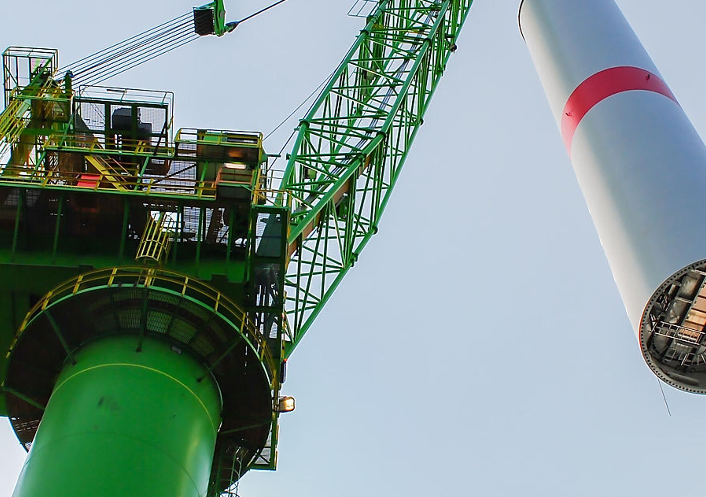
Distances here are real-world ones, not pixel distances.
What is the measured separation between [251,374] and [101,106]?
13666 mm

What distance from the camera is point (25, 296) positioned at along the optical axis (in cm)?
2194

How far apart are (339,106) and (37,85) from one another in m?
9.00

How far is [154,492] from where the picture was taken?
16.2 meters

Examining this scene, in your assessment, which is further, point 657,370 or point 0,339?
point 0,339

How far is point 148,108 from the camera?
2943 cm

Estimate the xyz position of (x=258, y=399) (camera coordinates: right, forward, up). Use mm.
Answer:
(-1898, 20529, -3061)

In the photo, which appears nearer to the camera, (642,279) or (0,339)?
(642,279)

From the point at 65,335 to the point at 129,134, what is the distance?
1133 centimetres

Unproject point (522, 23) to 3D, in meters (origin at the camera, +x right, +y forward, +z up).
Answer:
(4.44, 25.89, 5.87)

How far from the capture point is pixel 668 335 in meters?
17.3

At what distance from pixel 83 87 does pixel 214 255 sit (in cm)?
1336

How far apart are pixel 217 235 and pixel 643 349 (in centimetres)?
942

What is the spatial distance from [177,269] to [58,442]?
17.0 feet

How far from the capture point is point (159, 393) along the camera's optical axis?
1794 centimetres

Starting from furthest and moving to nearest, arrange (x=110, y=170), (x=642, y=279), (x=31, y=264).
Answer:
(x=110, y=170) → (x=31, y=264) → (x=642, y=279)

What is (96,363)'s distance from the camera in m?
18.5

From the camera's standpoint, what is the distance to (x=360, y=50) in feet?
107

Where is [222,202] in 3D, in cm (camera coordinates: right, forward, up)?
(-275, 2127, 99)

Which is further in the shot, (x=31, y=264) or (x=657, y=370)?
(x=31, y=264)

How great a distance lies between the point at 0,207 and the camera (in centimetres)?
2131

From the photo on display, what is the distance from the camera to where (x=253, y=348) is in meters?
19.9

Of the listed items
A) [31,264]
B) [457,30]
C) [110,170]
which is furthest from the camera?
[457,30]
